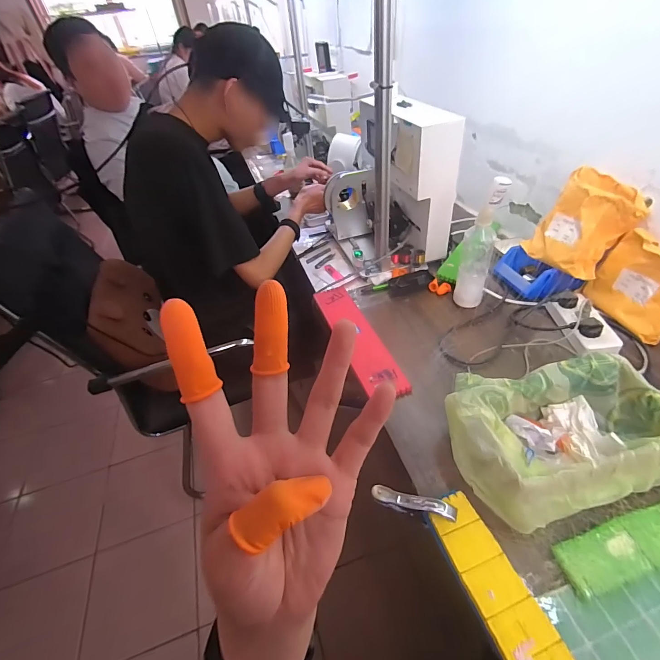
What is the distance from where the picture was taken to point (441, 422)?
0.596 m

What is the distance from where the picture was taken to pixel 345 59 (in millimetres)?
1769

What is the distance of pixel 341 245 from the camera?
1.004 meters

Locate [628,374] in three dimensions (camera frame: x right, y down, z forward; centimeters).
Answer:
(42.4, 6.4, 48.7)

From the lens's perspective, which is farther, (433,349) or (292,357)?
(292,357)

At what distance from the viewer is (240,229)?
820mm

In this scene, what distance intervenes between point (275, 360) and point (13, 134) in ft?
8.402

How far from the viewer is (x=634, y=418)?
49.1cm

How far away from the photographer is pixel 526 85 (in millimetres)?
810

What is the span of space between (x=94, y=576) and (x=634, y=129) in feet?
5.805

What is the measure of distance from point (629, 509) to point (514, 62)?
95.1cm

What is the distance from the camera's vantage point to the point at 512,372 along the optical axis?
0.642 metres

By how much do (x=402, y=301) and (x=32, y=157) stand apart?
2454 mm

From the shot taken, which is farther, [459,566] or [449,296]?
[449,296]

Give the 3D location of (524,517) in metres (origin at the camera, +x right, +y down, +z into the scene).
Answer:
(0.240, 0.230, 0.427)

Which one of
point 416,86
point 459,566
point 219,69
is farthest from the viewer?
point 416,86

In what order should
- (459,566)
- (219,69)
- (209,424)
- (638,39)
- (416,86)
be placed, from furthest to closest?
(416,86)
(219,69)
(638,39)
(459,566)
(209,424)

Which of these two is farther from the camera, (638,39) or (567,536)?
(638,39)

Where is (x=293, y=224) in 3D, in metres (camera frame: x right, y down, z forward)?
(-0.095, -0.275, 0.920)

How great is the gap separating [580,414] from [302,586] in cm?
48.8

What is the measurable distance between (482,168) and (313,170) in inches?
19.87

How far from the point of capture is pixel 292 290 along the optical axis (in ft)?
3.387

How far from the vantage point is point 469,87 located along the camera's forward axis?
973 millimetres
